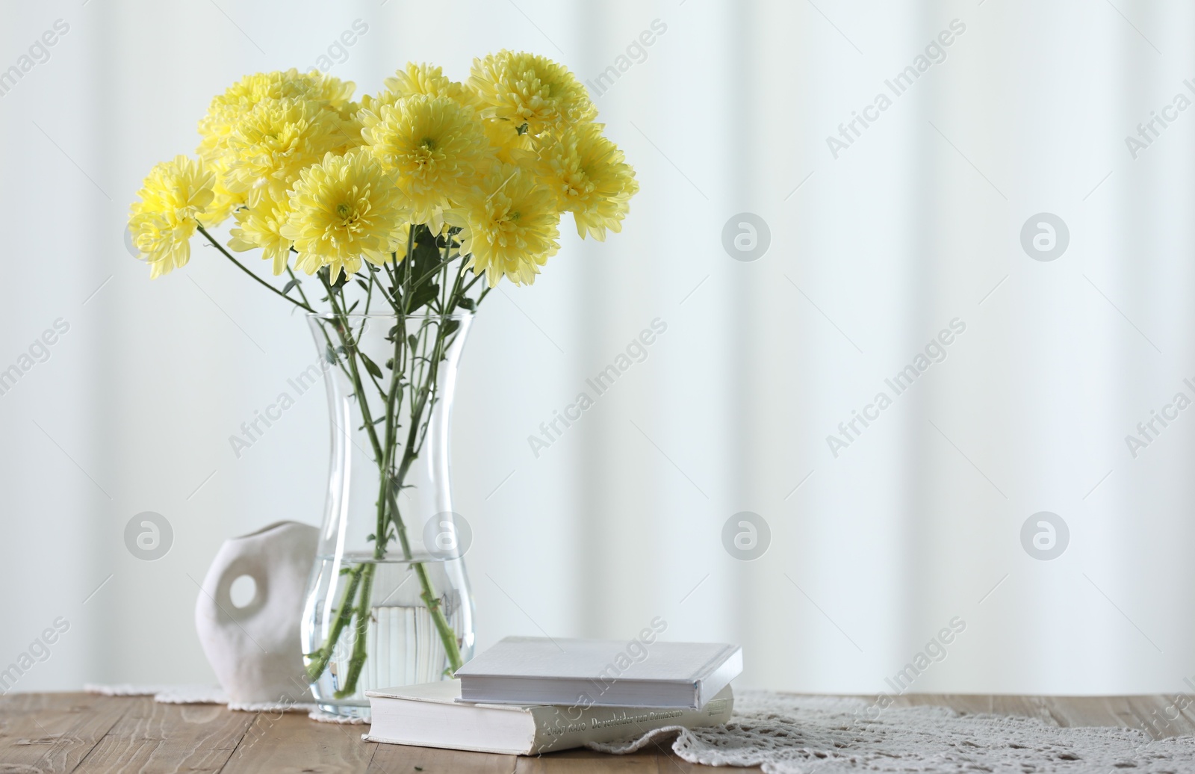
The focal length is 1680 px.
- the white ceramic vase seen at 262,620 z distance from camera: 113.0 centimetres
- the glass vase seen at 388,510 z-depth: 105.7 centimetres
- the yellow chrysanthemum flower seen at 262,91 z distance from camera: 103.5 centimetres
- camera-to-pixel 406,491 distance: 106.1 centimetres
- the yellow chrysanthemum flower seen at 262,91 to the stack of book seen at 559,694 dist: 40.9 centimetres
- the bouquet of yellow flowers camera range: 98.8 centimetres
